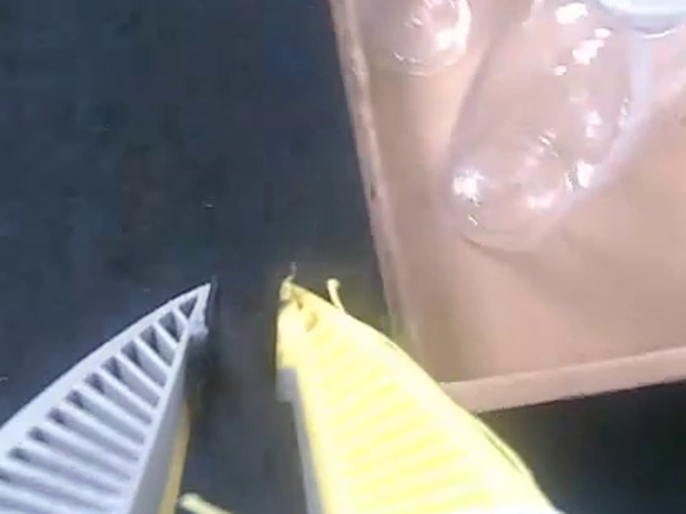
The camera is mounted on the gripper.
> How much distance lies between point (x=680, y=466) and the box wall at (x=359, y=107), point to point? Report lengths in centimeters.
12 cm
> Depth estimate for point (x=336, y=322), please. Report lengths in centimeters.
About 12 cm.
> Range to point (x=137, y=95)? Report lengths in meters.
Looks like 0.23 m.
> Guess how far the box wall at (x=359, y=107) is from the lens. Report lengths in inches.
I'd say 7 in.
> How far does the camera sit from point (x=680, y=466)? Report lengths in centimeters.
Maybe 21 cm.
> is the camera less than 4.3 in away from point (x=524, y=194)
Nope.
